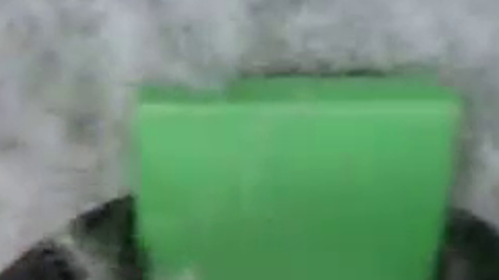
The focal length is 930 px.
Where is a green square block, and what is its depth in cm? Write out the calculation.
Position in the image: (289, 190)
Opposite edges: (137, 220), (444, 220)
Size in the image = 444 - 137 = 307 px
Real size ~ 3.5 cm
Depth = focal length * real size / size in the image = 930 * 3.5 / 307 = 10.6 cm
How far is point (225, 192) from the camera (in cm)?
10.4
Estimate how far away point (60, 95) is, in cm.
11.0
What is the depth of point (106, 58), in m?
0.11
